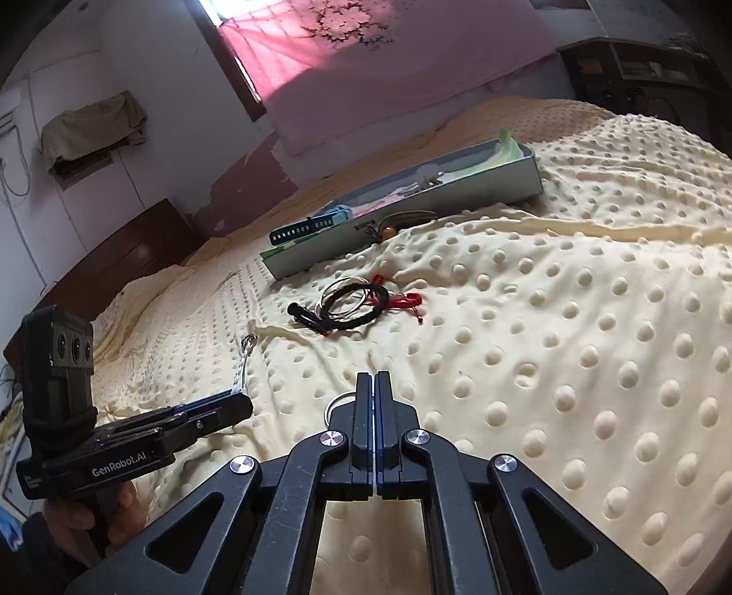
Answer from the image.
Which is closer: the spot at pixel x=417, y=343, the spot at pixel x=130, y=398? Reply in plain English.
The spot at pixel x=417, y=343 is in front.

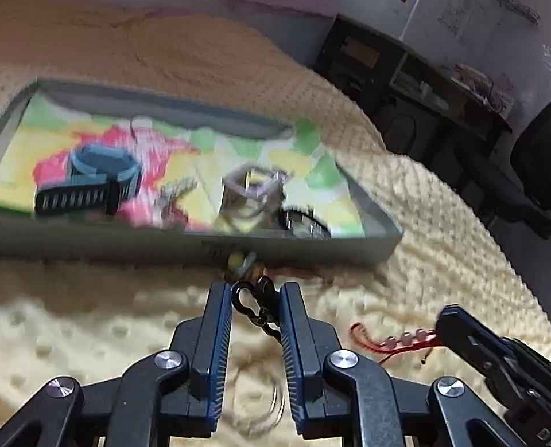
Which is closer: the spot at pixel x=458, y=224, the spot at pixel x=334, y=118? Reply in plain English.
The spot at pixel x=458, y=224 is in front.

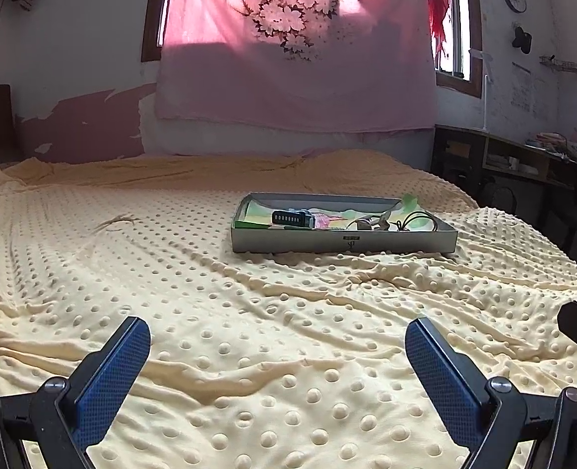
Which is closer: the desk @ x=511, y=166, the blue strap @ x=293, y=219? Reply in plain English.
The blue strap is in front.

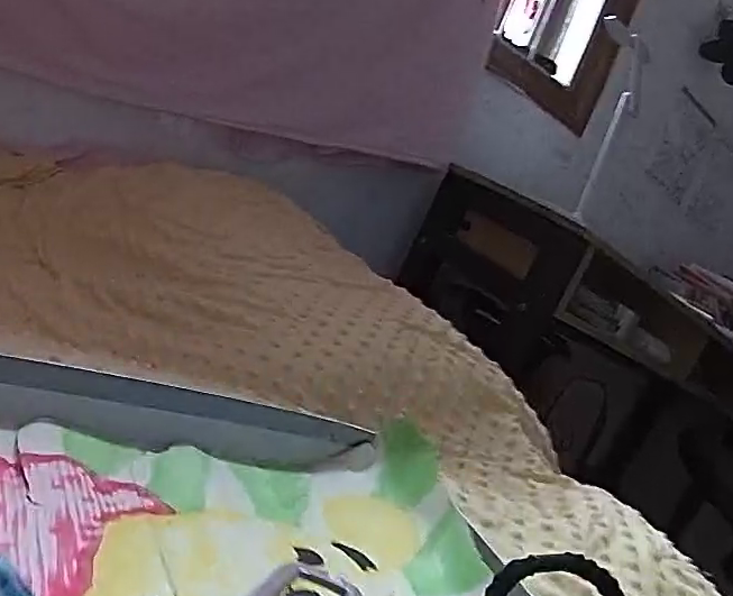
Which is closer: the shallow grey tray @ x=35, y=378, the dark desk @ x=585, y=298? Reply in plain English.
The shallow grey tray is in front.

